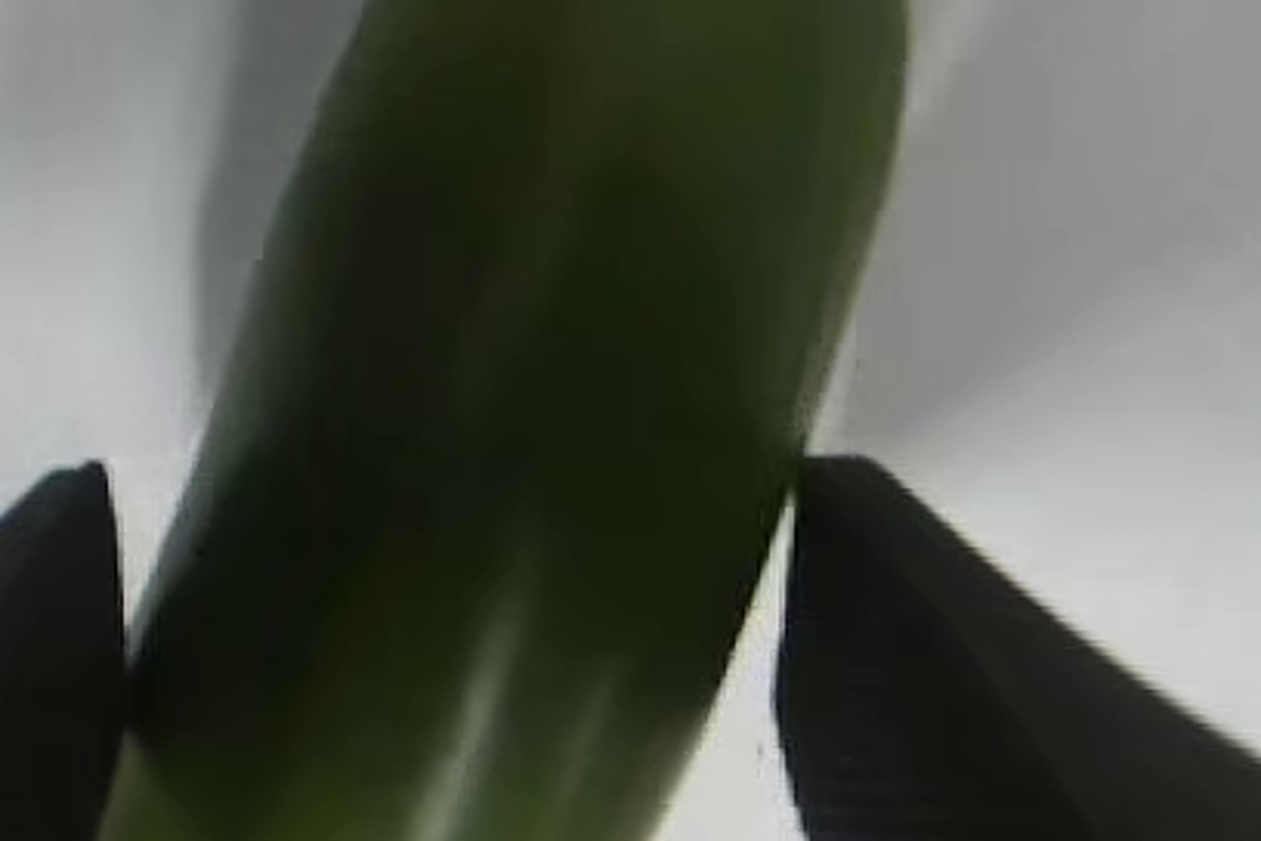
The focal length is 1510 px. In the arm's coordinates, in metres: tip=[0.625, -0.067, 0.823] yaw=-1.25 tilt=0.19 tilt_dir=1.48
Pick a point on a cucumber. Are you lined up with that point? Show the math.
Cucumber: at (554, 341)
Spot straight below the gripper: (453, 571)
Gap right in the image ≈ 0.008 m
Gap up in the image ≈ 0.023 m
Image right, in the arm's axes = (cos(yaw), sin(yaw)) = (cos(-1.25), sin(-1.25)) = (0.315, -0.949)
Image up, in the arm's axes = (-sin(yaw), cos(yaw)) = (0.949, 0.315)
Move = gap right * image right + gap up * image up = 0.008 * (0.315, -0.949) + 0.023 * (0.949, 0.315) = (0.024, 0.000) m
Goal = tip + move = (0.625, -0.067) + (0.024, 0.000) = (0.649, -0.067) m
Length of the move = sqrt(0.024^2 + 0.000^2) = 0.024 m
Lined up (within 0.02 m)? 0.024 >= 0.02, so no
